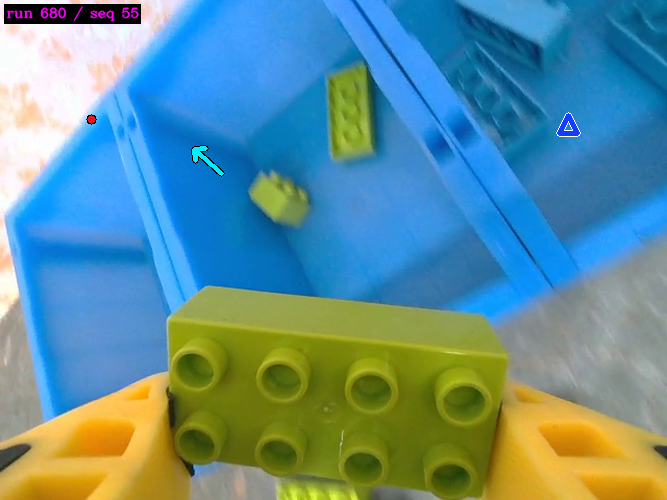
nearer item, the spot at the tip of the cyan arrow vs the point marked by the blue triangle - The point marked by the blue triangle
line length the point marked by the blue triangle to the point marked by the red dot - 302mm
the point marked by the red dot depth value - 273mm
